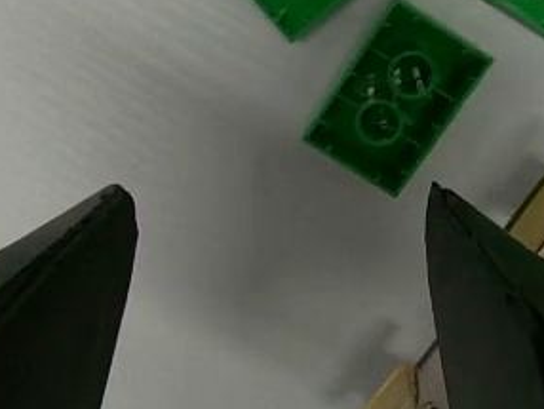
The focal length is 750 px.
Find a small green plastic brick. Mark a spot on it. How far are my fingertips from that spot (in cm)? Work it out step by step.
Where the fingertips would meet: pixel (279, 204), depth: about 14.9 cm
Small green plastic brick: pixel (413, 73), depth: about 20.6 cm
Forward = object depth - fingertip depth = 20.6 - 14.9 = 5.7 cm
Right of the fingertips: about 3.5 cm
Down from the fingertips: about -3.0 cm
Distance = sqrt(forward^2 + right^2 + down^2) = sqrt(5.7^2 + 3.5^2 + (-3.0)^2) = 7.3 cm
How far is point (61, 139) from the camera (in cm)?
23.9
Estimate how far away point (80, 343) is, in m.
0.116
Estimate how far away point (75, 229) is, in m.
0.116
